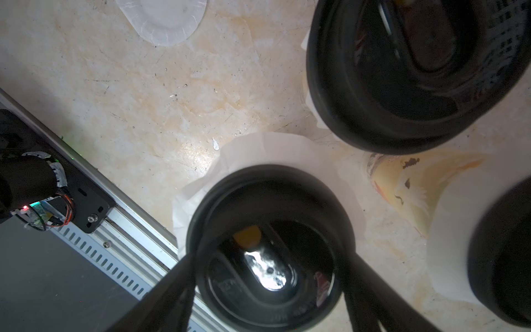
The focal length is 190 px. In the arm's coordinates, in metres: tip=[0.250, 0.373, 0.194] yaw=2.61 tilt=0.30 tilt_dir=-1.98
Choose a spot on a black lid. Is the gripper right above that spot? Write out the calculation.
Black lid: pixel (270, 244)
Going straight down, the gripper lands at: (268, 269)
Error right in the picture ≈ 0.001 m
Error up in the picture ≈ 0.017 m
Picture right, in the arm's axes = (cos(yaw), sin(yaw)) = (cos(2.61), sin(2.61)) = (-0.862, 0.507)
Picture up, in the arm's axes = (-sin(yaw), cos(yaw)) = (-0.507, -0.862)
Move = error right * picture right + error up * picture up = 0.001 * (-0.862, 0.507) + 0.017 * (-0.507, -0.862) = (-0.009, -0.014) m
Goal = tip + move = (0.250, 0.373) + (-0.009, -0.014) = (0.241, 0.359) m
Length of the move = sqrt((-0.009)^2 + (-0.014)^2) = 0.017 m
Lined up (within 0.02 m)? 0.017 < 0.02, so yes
